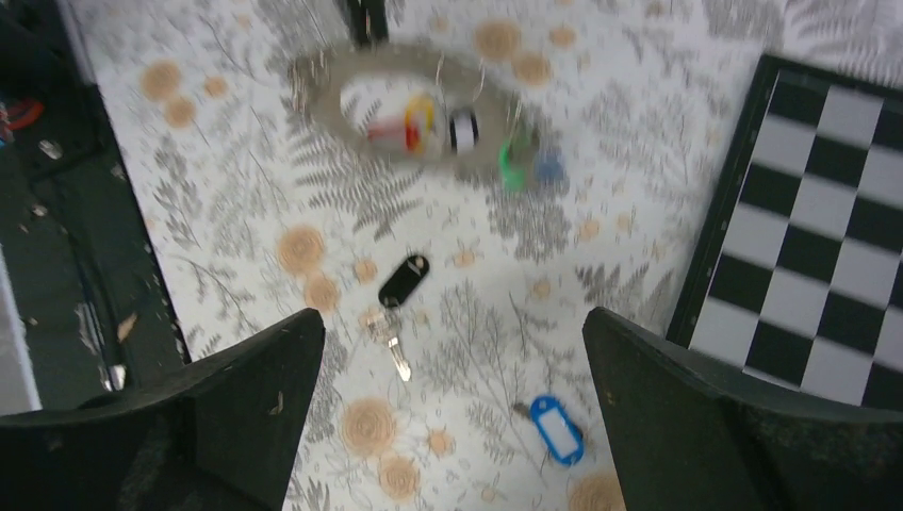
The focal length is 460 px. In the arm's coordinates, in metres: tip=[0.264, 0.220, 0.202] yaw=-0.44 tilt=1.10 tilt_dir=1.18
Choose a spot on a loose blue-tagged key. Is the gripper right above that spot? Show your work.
Loose blue-tagged key: at (556, 429)
Going straight down, the gripper lands at: (484, 343)
Error right in the image: about 0.049 m
Error up in the image: about -0.059 m
Image right, in the arm's axes = (cos(yaw), sin(yaw)) = (cos(-0.44), sin(-0.44)) = (0.905, -0.426)
Image up, in the arm's axes = (-sin(yaw), cos(yaw)) = (0.426, 0.905)
Move = error right * image right + error up * image up = 0.049 * (0.905, -0.426) + (-0.059) * (0.426, 0.905) = (0.019, -0.074) m
Goal = tip + move = (0.264, 0.220) + (0.019, -0.074) = (0.283, 0.146) m
Length of the move = sqrt(0.019^2 + (-0.074)^2) = 0.076 m
Lined up (within 0.02 m)? 0.076 >= 0.02, so no
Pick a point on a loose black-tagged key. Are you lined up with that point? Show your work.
Loose black-tagged key: at (403, 278)
Going straight down, the gripper lands at: (484, 343)
Error right in the image: about -0.061 m
Error up in the image: about 0.050 m
Image right, in the arm's axes = (cos(yaw), sin(yaw)) = (cos(-0.44), sin(-0.44)) = (0.905, -0.426)
Image up, in the arm's axes = (-sin(yaw), cos(yaw)) = (0.426, 0.905)
Move = error right * image right + error up * image up = -0.061 * (0.905, -0.426) + 0.050 * (0.426, 0.905) = (-0.034, 0.071) m
Goal = tip + move = (0.264, 0.220) + (-0.034, 0.071) = (0.230, 0.291) m
Length of the move = sqrt((-0.034)^2 + 0.071^2) = 0.079 m
Lined up (within 0.02 m)? 0.079 >= 0.02, so no
